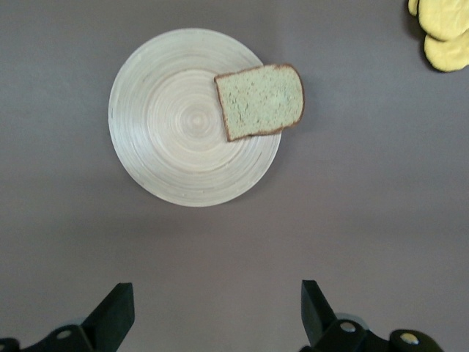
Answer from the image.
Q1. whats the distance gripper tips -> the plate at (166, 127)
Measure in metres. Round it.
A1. Distance is 0.40 m.

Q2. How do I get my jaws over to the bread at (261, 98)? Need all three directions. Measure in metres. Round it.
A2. 0.05 m right, 0.17 m up and 0.32 m forward in the gripper frame.

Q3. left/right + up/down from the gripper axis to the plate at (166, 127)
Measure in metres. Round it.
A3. The in-plane displacement from the gripper axis to the plate at (166, 127) amounts to 0.12 m left and 0.12 m up.

